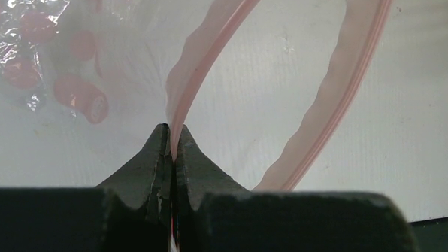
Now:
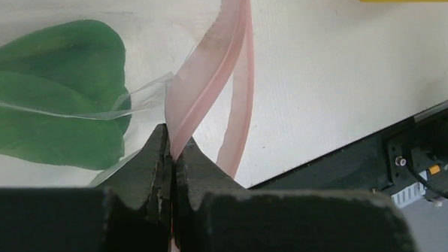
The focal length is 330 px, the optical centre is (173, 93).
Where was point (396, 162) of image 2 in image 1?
out of view
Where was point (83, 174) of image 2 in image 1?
hidden
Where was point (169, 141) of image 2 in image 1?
on the gripper
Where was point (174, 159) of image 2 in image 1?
on the gripper
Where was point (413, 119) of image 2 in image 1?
out of view
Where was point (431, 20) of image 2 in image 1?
out of view
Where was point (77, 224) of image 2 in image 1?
on the gripper
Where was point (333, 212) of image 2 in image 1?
on the gripper
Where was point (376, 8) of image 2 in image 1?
out of view
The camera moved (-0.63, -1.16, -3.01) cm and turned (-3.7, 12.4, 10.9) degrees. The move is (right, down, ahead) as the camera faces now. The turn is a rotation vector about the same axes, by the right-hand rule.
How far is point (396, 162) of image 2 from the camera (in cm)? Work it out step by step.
Same point in image 1: out of view, so can't triangulate
Depth by eye ≈ 44.8 cm
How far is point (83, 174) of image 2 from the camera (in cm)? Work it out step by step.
Same point in image 1: hidden, so can't triangulate
Depth by eye ≈ 33.5 cm
